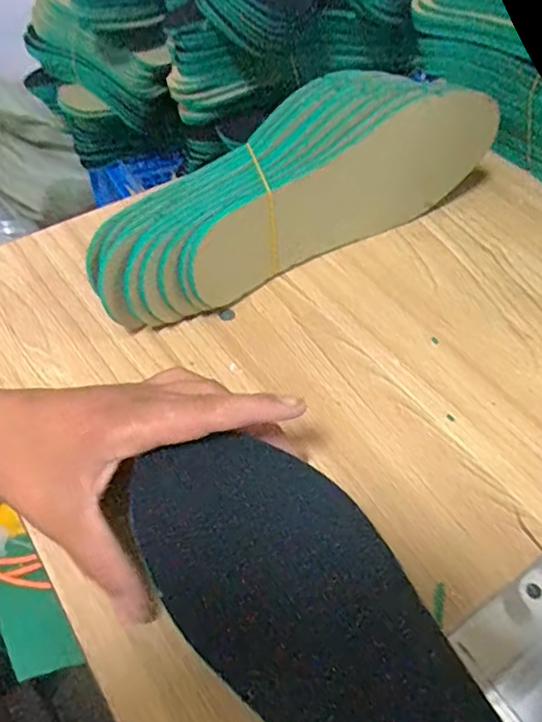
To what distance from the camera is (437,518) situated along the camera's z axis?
11.51 inches

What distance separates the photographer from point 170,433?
0.821 ft

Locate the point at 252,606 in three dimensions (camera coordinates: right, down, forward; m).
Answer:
(-0.008, 0.110, 0.254)

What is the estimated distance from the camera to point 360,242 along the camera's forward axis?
417mm

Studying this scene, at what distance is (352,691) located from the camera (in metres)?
0.244

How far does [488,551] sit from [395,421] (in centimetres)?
8.2

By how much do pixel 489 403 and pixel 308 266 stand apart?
0.153m

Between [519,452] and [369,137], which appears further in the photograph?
[369,137]

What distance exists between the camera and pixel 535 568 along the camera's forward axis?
27.9 cm

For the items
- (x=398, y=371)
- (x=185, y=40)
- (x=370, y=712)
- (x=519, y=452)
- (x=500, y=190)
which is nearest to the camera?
(x=370, y=712)

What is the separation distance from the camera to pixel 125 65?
693mm

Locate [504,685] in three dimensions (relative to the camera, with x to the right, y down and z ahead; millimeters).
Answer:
(102, 142, 248)

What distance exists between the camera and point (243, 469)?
0.262 metres

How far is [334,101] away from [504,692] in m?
0.341

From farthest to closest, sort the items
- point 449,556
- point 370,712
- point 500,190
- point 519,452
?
1. point 500,190
2. point 519,452
3. point 449,556
4. point 370,712

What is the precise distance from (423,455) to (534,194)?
27.2 cm

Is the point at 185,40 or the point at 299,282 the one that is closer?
the point at 299,282

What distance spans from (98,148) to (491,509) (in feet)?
2.549

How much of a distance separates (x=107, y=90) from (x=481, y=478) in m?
0.701

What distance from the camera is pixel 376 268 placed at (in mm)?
404

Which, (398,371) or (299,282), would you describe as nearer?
(398,371)

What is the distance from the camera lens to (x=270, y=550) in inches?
10.27

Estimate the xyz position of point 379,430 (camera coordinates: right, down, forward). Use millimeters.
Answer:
(62, 39, 323)
